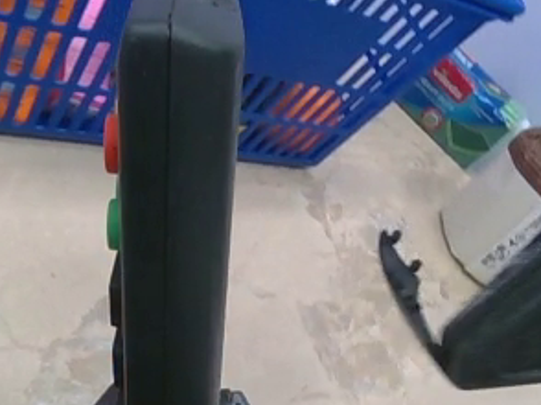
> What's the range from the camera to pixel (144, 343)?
9.0cm.
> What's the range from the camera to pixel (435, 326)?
60.0cm.
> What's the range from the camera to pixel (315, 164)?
63.5cm.
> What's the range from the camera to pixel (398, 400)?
51.5cm.
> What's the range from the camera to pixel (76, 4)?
39.3cm.
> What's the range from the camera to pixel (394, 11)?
49.7cm.
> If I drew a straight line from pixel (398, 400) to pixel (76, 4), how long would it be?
34.1cm.
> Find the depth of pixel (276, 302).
51.0cm.
